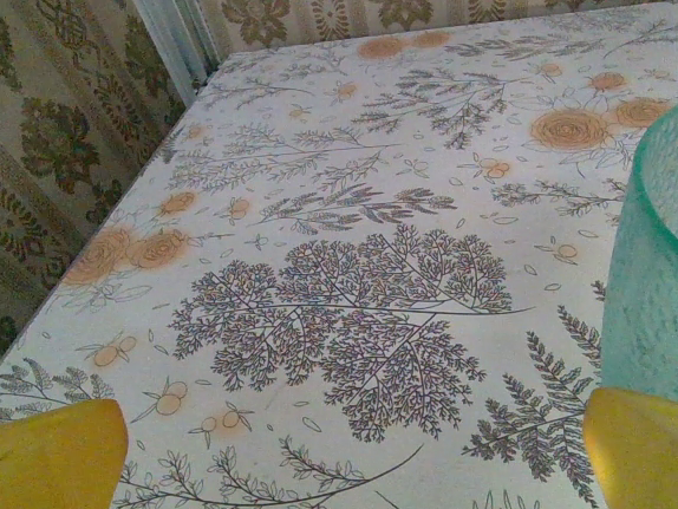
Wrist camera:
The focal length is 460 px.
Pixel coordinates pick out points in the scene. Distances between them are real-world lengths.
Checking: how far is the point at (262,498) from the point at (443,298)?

10.5 cm

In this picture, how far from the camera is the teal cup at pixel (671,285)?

8.3 cm

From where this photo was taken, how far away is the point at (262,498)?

15.9 cm

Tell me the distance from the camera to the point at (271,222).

25.6 cm

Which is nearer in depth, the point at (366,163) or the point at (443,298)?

The point at (443,298)

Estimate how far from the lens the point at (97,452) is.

8.6 cm

